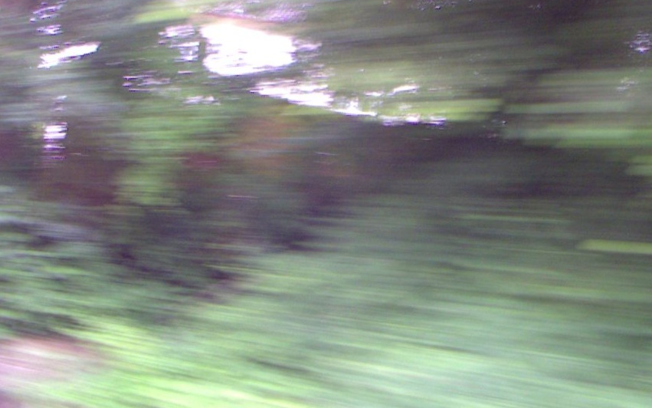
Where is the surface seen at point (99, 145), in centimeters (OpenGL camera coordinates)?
(-233, 57, -796)

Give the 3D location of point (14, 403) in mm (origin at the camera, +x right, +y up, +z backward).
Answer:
(-2996, -1835, -7109)

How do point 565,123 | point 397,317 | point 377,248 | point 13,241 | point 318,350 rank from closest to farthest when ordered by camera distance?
1. point 565,123
2. point 397,317
3. point 318,350
4. point 377,248
5. point 13,241

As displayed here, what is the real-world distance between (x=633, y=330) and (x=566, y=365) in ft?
1.24

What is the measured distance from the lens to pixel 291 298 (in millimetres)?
5441

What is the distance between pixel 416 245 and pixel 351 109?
1.58m

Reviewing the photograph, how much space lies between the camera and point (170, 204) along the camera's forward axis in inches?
358

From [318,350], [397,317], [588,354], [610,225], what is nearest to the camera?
[588,354]

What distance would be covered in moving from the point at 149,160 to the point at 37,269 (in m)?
1.60

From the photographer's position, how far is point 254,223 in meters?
9.58

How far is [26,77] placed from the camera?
6703 mm

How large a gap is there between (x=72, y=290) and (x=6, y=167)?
2412 millimetres

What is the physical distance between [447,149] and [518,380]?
3.57 m

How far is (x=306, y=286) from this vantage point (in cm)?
545

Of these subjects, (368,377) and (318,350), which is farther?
(318,350)

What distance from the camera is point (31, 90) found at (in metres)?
7.19

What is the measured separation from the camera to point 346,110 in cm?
402

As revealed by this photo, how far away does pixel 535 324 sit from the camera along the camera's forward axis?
12.8ft

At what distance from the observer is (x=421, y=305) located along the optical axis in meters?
4.92

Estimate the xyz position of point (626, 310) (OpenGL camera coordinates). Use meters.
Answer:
(1.54, -0.52, -3.82)

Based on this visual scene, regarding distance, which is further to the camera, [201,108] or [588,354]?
[201,108]

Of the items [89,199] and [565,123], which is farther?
[89,199]

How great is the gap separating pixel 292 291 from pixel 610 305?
2312 millimetres
